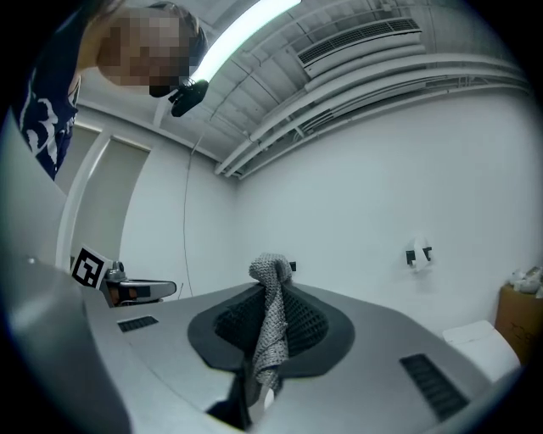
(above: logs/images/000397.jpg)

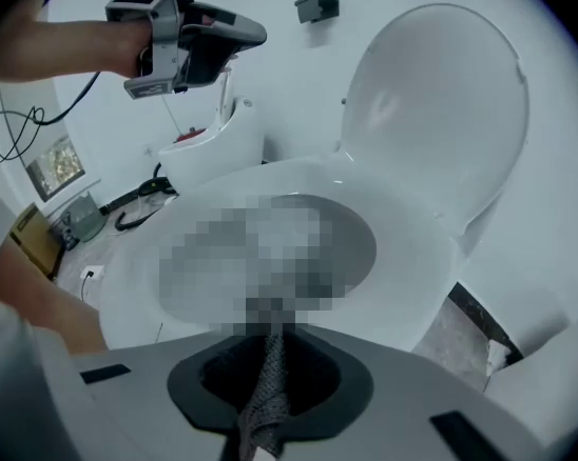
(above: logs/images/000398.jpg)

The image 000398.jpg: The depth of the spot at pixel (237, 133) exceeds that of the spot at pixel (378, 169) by 1.6 feet.
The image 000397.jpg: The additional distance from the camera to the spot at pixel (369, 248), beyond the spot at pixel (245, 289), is 2.8 feet.
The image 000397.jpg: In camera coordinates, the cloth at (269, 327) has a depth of 0.3 feet.
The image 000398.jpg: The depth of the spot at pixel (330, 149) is 2.7 feet.
